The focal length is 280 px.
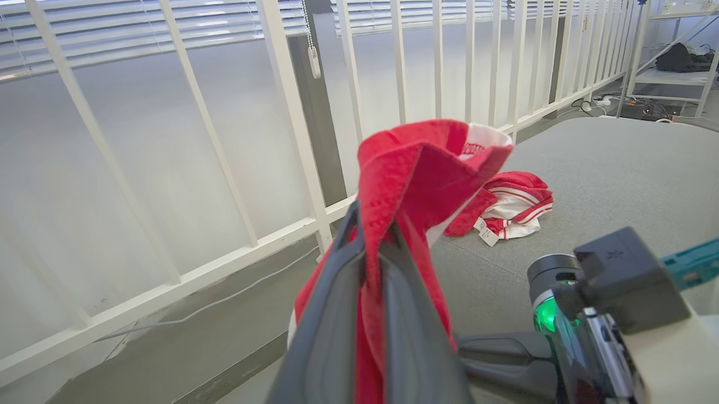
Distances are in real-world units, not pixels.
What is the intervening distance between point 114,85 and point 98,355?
0.72 m

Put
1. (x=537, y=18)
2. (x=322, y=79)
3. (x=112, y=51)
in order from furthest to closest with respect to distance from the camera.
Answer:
1. (x=537, y=18)
2. (x=322, y=79)
3. (x=112, y=51)

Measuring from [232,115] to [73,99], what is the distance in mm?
407

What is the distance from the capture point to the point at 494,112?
130.5cm

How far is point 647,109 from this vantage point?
1904 mm

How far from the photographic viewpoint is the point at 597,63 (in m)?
1.95

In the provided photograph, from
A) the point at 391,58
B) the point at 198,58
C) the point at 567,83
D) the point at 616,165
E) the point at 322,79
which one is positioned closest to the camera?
the point at 616,165

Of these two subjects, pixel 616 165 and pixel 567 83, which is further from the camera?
pixel 567 83

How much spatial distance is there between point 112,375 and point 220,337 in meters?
0.27

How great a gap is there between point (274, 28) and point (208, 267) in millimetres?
601

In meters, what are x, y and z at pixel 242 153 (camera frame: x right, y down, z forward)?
(-0.381, -0.127, 0.899)

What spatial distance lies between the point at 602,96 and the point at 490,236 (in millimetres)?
2527

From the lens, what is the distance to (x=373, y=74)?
1.07 m

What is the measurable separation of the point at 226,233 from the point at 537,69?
5.671 ft

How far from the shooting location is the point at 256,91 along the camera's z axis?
2.851ft

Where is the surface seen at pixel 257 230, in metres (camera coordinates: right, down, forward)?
(-0.371, 0.143, 1.001)

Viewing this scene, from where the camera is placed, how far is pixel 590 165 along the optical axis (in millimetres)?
669

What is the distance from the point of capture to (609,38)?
1957mm

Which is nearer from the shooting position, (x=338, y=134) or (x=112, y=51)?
(x=112, y=51)

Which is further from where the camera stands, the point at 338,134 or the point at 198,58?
the point at 338,134

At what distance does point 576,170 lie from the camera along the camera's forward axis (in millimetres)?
656

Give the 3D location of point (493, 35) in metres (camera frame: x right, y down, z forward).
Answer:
(0.586, -0.681, 1.173)

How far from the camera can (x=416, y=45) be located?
1.08 meters
